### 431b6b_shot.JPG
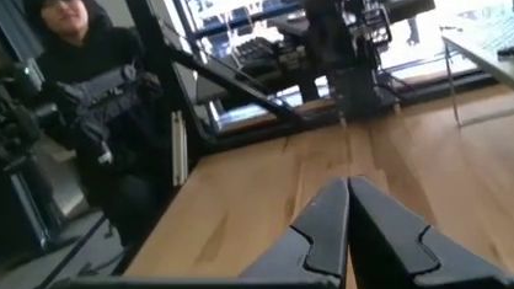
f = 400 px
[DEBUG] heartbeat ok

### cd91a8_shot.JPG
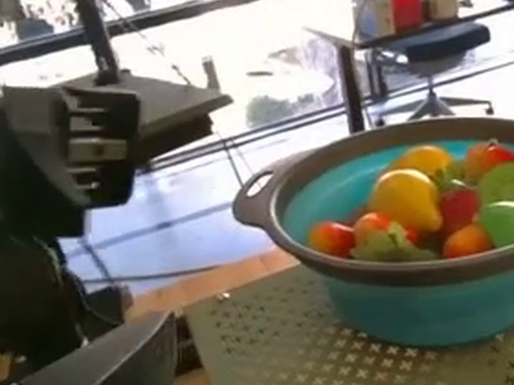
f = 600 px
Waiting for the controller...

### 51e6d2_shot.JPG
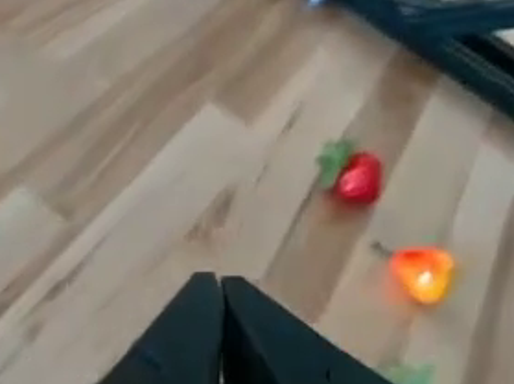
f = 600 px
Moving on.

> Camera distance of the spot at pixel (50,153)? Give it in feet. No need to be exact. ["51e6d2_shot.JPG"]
1 foot
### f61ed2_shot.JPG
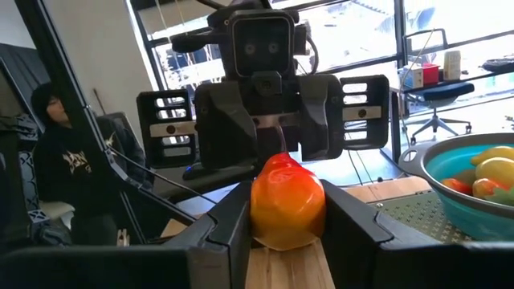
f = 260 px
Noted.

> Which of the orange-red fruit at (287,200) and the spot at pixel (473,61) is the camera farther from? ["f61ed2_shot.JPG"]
the spot at pixel (473,61)
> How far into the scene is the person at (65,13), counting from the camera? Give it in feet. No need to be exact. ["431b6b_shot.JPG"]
4 feet
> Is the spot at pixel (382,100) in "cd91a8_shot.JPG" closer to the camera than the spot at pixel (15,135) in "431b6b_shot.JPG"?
no
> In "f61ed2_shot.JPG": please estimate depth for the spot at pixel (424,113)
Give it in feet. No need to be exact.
10 feet
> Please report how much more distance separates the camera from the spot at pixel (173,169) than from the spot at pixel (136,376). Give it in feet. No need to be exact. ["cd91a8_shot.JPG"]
12 feet
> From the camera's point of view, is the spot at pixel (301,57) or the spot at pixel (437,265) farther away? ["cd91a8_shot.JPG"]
the spot at pixel (301,57)
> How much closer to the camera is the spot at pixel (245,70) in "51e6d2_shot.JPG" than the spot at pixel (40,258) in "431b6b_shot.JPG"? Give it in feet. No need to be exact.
7 feet
